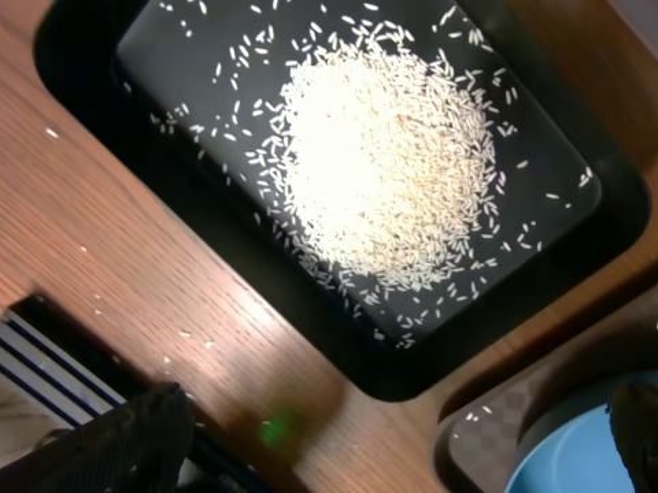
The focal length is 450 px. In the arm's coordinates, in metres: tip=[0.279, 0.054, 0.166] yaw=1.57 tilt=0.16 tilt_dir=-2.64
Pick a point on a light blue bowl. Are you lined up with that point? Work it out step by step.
Light blue bowl: pixel (572, 464)
Spot straight below the gripper: (417, 213)
Error right in the image ≈ 0.112 m
Error up in the image ≈ -0.178 m
Image right, in the arm's axes = (cos(yaw), sin(yaw)) = (cos(1.57), sin(1.57)) = (0.001, 1.000)
Image up, in the arm's axes = (-sin(yaw), cos(yaw)) = (-1.000, 0.001)
Move = error right × image right + error up × image up = 0.112 × (0.001, 1.000) + (-0.178) × (-1.000, 0.001) = (0.178, 0.112) m
Goal = tip + move = (0.279, 0.054) + (0.178, 0.112) = (0.457, 0.166) m
Distance to move = √(0.178² + 0.112²) = 0.210 m
Lined up (within 0.02 m)? 0.210 ≥ 0.02, so no
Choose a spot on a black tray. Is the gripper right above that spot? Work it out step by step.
Black tray: pixel (84, 28)
Spot straight below the gripper: (417, 213)
Error right in the image ≈ -0.176 m
Error up in the image ≈ 0.098 m
Image right, in the arm's axes = (cos(yaw), sin(yaw)) = (cos(1.57), sin(1.57)) = (0.001, 1.000)
Image up, in the arm's axes = (-sin(yaw), cos(yaw)) = (-1.000, 0.001)
Move = error right × image right + error up × image up = -0.176 × (0.001, 1.000) + 0.098 × (-1.000, 0.001) = (-0.098, -0.176) m
Goal = tip + move = (0.279, 0.054) + (-0.098, -0.176) = (0.181, -0.122) m
Distance to move = √((-0.098)² + (-0.176)²) = 0.201 m
Lined up (within 0.02 m)? 0.201 ≥ 0.02, so no
